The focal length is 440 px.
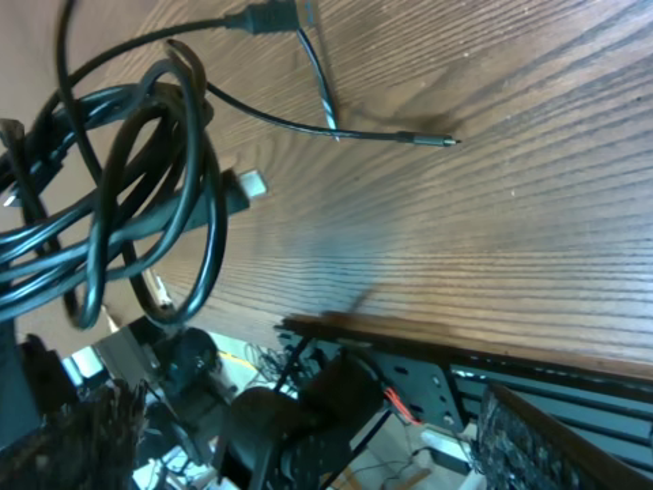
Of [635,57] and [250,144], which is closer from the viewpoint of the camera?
[635,57]

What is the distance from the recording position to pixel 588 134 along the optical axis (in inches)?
8.69

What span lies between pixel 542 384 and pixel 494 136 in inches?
6.44

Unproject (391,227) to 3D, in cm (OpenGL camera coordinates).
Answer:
(5.0, 1.3, -34.6)

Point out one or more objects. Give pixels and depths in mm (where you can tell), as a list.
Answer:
- cables (142, 177)
- plug (436, 139): 279 mm

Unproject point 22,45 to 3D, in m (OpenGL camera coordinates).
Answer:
(-0.523, 0.343, -0.737)

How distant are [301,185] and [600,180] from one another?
239 mm

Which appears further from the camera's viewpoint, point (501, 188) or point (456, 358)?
point (456, 358)

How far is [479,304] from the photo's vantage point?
32.0cm

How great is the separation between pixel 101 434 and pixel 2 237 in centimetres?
9.3

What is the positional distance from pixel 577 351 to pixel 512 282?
0.190 ft

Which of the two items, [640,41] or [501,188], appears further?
[501,188]

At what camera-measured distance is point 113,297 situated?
813 millimetres

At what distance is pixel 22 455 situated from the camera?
0.196ft

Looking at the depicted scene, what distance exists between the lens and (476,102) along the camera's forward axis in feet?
0.826

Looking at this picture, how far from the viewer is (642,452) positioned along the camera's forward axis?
0.261 meters

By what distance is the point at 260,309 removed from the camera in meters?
0.590

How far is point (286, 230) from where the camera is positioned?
453 millimetres
